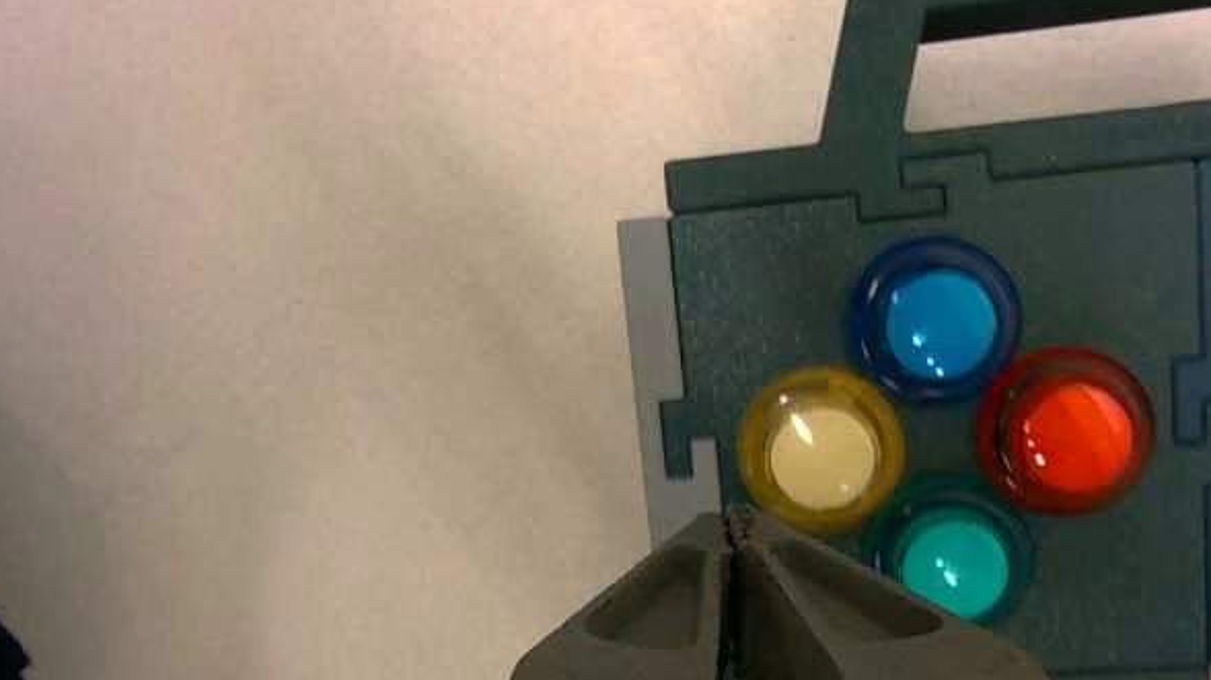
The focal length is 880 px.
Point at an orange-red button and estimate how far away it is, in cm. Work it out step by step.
Location: (1063, 418)
Edges: (979, 431), (1152, 431)
Size in pixels = 1152 − 979 = 173 px
Actual size ≈ 3.1 cm
Distance = focal length × actual size ÷ size in pixels = 880 × 3.1 ÷ 173 = 15.8 cm
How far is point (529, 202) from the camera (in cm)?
26.4
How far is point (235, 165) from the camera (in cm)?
27.3
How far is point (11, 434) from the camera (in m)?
0.30
